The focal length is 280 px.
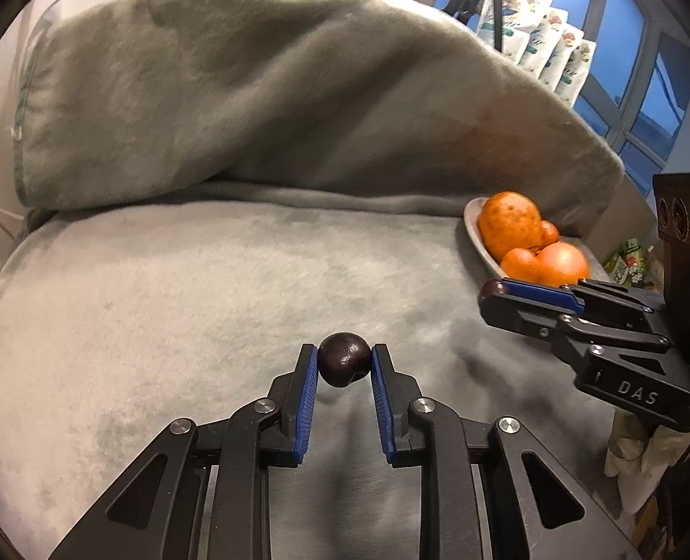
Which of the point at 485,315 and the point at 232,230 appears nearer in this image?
the point at 485,315

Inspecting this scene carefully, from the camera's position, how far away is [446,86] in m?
0.18

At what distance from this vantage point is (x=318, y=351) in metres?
0.12

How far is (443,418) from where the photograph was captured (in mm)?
70

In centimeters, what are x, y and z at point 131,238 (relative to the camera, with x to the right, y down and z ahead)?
(-16.1, -3.1, 16.5)

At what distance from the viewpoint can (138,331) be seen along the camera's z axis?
12.6cm

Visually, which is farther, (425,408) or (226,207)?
(226,207)

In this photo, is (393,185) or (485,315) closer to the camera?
(485,315)

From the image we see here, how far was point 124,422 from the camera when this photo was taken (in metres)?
0.09

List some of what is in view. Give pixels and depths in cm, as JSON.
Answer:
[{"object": "glossy skin", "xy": [343, 359], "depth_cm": 10.9}, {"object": "grey plush cushion", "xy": [168, 297], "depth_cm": 14.6}]

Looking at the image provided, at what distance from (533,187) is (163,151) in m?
0.41

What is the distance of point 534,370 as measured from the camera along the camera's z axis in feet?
0.57

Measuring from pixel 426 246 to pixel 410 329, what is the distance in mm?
93

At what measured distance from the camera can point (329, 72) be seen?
15.8 centimetres

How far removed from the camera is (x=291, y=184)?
243 millimetres

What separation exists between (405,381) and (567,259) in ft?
0.67

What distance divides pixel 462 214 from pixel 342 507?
0.999 ft

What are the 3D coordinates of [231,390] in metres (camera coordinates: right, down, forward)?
(-0.056, 0.055, 0.124)
